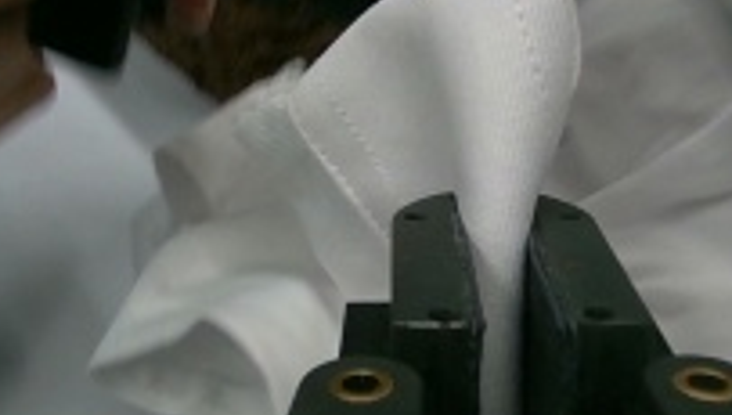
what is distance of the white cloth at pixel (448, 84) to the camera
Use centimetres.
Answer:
11.7 cm
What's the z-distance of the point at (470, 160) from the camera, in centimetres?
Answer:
11.2 cm
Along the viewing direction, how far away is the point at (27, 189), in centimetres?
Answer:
27.9 cm
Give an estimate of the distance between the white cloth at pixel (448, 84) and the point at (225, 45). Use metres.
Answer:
0.169 m
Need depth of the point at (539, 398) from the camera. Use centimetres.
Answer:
8.5 cm
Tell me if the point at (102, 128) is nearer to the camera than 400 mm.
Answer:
Yes
